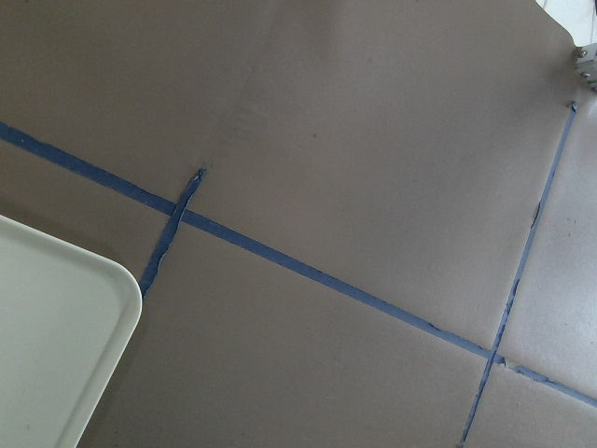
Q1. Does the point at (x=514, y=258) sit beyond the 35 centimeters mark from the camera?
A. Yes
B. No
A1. A.

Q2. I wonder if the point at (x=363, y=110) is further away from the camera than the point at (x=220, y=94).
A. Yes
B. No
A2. A.

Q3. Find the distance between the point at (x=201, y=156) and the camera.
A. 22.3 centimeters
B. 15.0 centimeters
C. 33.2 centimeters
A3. C.

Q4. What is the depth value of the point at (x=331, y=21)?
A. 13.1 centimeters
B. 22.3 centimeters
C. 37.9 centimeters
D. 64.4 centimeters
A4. C.

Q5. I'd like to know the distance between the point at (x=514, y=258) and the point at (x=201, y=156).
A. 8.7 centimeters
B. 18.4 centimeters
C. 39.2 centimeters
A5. C.

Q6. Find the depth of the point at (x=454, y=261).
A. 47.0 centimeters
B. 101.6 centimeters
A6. A.

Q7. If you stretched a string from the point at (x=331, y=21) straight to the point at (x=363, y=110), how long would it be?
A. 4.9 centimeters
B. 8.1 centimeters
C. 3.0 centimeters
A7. B.

